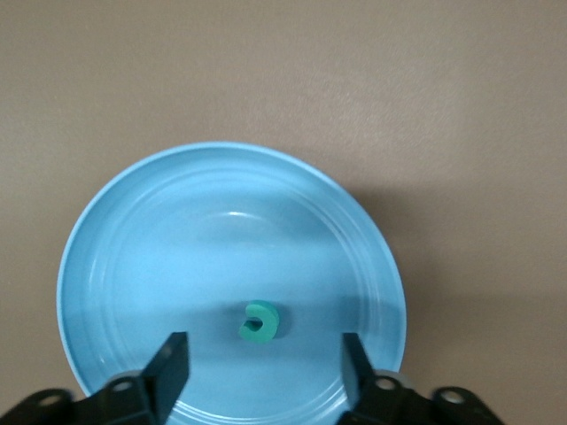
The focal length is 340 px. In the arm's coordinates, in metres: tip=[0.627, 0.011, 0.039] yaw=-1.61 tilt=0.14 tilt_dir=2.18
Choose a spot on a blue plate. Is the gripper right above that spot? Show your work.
Blue plate: at (133, 204)
Going straight down, the gripper lands at: (276, 308)
Offset right in the image ≈ -0.084 m
Offset up in the image ≈ 0.064 m
Image right, in the arm's axes = (cos(yaw), sin(yaw)) = (cos(-1.61), sin(-1.61)) = (-0.039, -0.999)
Image up, in the arm's axes = (-sin(yaw), cos(yaw)) = (0.999, -0.039)
Move = offset right * image right + offset up * image up = -0.084 * (-0.039, -0.999) + 0.064 * (0.999, -0.039) = (0.067, 0.081) m
Goal = tip + move = (0.627, 0.011) + (0.067, 0.081) = (0.694, 0.092) m
Length of the move = sqrt(0.067^2 + 0.081^2) = 0.105 m
Lined up (within 0.02 m)? 0.105 >= 0.02, so no
